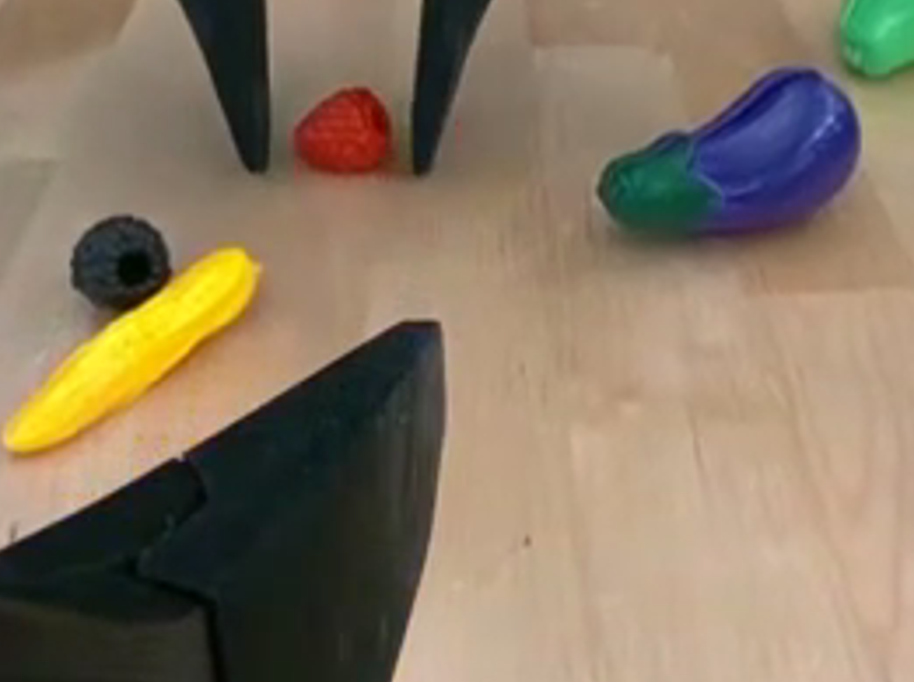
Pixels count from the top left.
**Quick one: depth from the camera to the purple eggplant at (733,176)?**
28.6 cm.

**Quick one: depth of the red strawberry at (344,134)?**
31.4 cm.

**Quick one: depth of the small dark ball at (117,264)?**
26.4 cm.

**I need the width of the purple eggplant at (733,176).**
3.1 cm.

